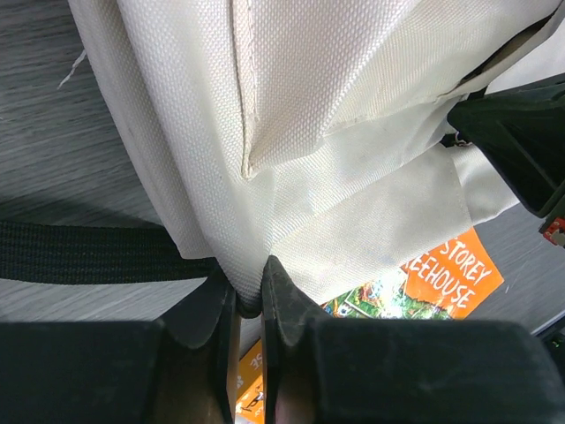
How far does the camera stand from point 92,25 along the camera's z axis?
0.292ft

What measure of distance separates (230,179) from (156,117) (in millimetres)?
26

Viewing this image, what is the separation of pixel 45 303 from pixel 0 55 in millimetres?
107

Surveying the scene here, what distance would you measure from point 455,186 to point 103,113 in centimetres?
19.1

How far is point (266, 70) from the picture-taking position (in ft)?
0.370

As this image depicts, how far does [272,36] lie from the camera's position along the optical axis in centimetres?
10.9

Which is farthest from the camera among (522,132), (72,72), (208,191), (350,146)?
(522,132)

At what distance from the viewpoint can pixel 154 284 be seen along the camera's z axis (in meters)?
0.193

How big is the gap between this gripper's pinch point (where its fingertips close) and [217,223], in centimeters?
4.4

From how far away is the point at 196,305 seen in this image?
8.9 centimetres

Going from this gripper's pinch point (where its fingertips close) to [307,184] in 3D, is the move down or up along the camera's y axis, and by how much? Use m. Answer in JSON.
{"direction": "up", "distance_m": 0.030}

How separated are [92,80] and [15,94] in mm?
28

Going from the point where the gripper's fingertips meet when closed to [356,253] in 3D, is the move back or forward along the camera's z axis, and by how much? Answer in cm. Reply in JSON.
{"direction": "forward", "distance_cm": 4.5}

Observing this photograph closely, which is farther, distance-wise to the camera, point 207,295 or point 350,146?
point 350,146

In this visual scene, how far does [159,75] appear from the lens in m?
0.086

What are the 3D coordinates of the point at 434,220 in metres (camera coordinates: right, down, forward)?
(0.085, 0.005, 0.220)

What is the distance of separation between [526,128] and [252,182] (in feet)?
0.468

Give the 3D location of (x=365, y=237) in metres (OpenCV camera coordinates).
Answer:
(0.042, 0.013, 0.196)

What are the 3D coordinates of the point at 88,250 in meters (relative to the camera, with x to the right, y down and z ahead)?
(-0.085, 0.017, 0.160)

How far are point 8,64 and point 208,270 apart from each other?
118 mm

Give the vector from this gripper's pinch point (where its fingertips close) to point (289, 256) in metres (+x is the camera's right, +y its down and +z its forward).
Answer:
(0.017, 0.001, 0.025)

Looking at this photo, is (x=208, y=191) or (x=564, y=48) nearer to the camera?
(x=208, y=191)

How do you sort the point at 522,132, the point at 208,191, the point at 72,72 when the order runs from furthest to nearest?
1. the point at 522,132
2. the point at 72,72
3. the point at 208,191

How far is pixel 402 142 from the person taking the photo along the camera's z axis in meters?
0.191

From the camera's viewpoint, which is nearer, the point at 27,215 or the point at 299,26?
the point at 299,26

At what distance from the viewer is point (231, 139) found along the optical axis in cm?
11.1

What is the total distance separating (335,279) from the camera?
189 mm
